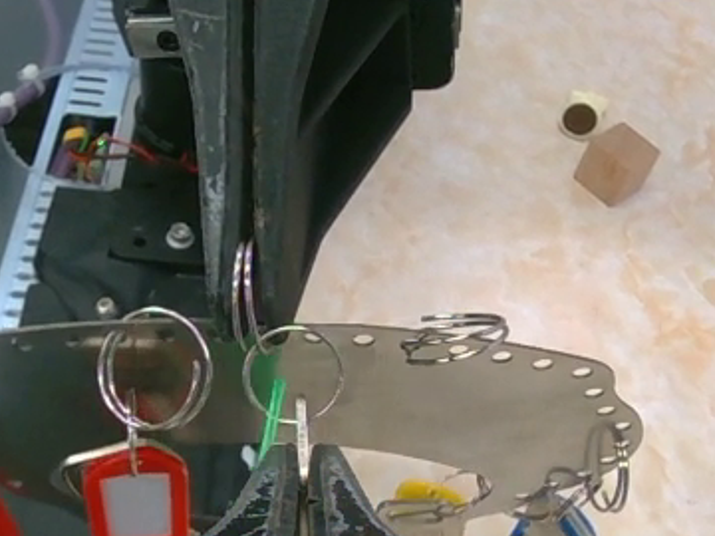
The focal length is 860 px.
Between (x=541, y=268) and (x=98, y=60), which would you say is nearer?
(x=541, y=268)

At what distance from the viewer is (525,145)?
0.527 m

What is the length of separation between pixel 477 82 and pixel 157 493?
1.435 feet

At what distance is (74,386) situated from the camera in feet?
0.546

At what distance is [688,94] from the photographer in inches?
23.09

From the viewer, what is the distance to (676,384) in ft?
1.400

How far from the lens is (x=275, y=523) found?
10.2cm

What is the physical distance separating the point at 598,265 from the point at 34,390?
0.363 m

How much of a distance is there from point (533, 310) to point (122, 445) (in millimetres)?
307

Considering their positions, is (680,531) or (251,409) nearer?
(251,409)

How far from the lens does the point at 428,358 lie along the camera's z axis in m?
0.181

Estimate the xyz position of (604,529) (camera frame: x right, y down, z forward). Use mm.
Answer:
(107, 114, 368)

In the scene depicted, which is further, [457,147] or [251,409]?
[457,147]

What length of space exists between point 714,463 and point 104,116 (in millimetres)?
366

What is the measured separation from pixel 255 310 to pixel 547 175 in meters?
0.386

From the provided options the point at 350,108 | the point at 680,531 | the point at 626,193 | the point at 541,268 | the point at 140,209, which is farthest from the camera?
the point at 626,193

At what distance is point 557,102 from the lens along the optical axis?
560 millimetres

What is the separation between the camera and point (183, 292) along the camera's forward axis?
0.410m

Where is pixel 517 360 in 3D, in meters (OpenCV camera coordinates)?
(0.035, 0.020, 0.188)

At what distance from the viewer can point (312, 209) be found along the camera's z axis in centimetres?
17.5

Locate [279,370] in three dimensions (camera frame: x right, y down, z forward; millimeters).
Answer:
(-16, 21, 171)

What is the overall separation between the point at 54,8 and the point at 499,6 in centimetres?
29.8

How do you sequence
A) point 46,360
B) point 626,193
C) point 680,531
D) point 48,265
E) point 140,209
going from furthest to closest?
point 626,193 > point 140,209 > point 48,265 > point 680,531 > point 46,360
